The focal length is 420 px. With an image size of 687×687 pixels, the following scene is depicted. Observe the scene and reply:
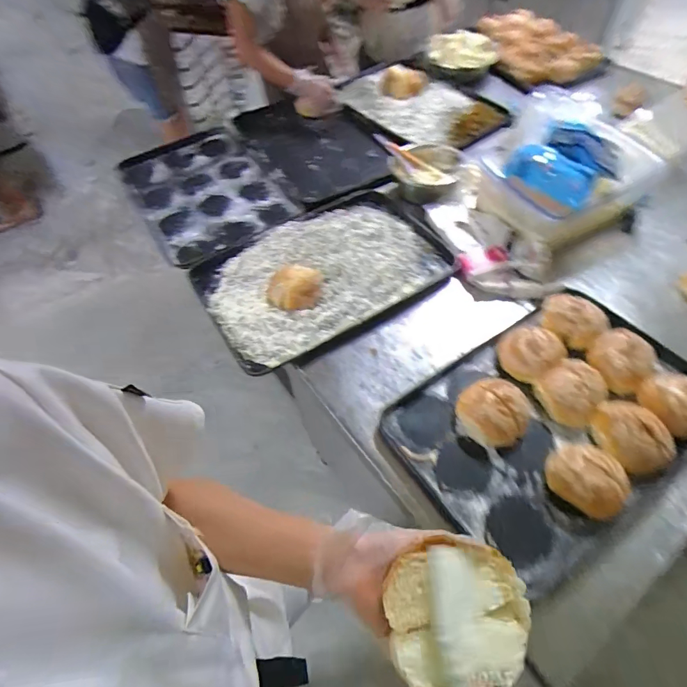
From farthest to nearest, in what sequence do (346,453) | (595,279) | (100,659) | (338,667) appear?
1. (346,453)
2. (338,667)
3. (595,279)
4. (100,659)

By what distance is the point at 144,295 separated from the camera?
192.5cm

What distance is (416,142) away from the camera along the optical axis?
1274 millimetres

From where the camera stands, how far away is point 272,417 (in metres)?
1.60

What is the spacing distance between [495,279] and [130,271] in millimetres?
1749

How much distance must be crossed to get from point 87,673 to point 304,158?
1.33 metres

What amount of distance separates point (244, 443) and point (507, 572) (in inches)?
53.32

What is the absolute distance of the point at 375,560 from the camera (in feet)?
1.30

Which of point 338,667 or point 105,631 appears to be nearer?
point 105,631

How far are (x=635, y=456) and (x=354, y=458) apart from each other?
935 millimetres

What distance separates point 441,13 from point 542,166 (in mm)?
1044

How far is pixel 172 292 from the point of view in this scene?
186.5cm

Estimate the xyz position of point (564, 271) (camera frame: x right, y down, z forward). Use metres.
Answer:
(0.547, -0.178, 1.028)

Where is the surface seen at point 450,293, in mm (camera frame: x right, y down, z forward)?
(250, -116, 971)

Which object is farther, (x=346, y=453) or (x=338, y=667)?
(x=346, y=453)

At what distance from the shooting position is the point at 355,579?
0.39 meters

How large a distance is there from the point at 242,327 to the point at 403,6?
4.507ft

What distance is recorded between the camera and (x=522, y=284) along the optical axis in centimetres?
97.7

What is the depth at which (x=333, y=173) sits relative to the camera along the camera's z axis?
1253 mm

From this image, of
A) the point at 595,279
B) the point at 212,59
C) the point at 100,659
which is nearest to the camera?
the point at 100,659

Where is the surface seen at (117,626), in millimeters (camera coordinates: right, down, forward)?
(-129, 161, 236)

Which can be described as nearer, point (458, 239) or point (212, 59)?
point (458, 239)

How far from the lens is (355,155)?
1297mm
